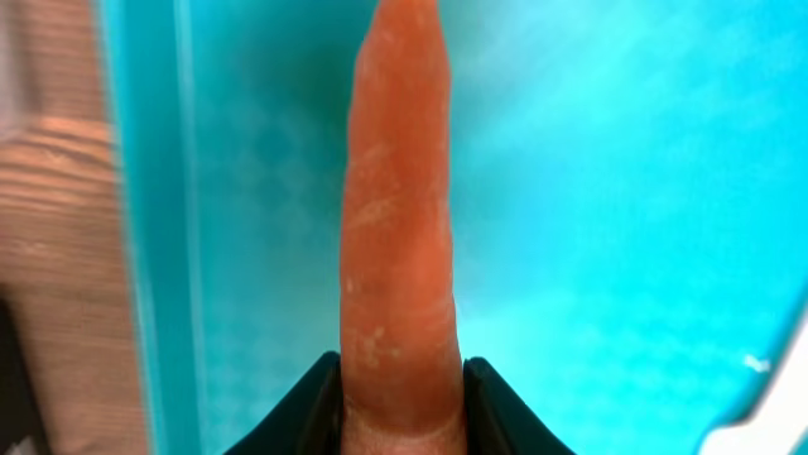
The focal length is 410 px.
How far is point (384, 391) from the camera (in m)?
0.07
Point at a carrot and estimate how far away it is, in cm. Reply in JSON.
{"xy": [402, 368], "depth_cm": 7.4}
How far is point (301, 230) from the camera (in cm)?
15.5
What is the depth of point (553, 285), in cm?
16.4
